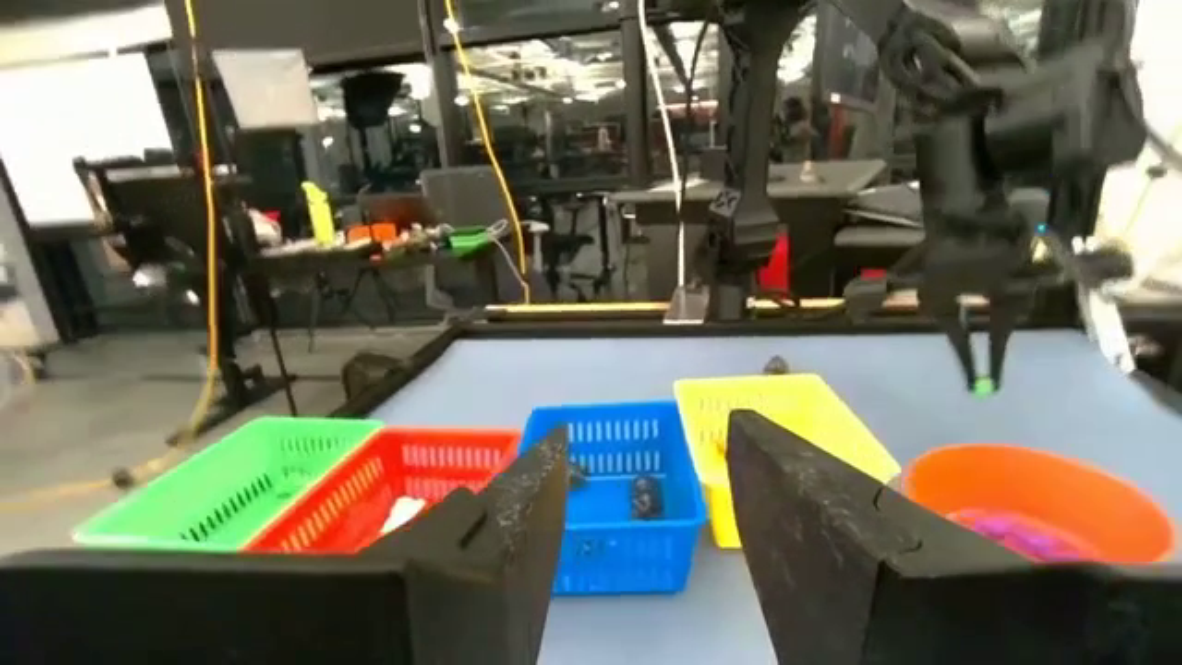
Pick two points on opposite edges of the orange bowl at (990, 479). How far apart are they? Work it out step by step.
Physical span ~ 4.7 cm
Opposite edges: (1034, 527), (1055, 455)
Span in pixels = sqrt((1055 - 1034)**2 + (527 - 455)**2) = 75 px
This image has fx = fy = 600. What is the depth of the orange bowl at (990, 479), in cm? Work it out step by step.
Distance = focal length * physical span / span in pixels = 600 * 4.7 / 75 = 37.6 cm
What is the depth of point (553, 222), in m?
3.533
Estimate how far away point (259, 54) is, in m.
2.878
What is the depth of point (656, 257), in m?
1.246
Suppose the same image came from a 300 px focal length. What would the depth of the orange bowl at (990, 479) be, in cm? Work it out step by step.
Distance = focal length * physical span / span in pixels = 300 * 4.7 / 75 = 18.8 cm
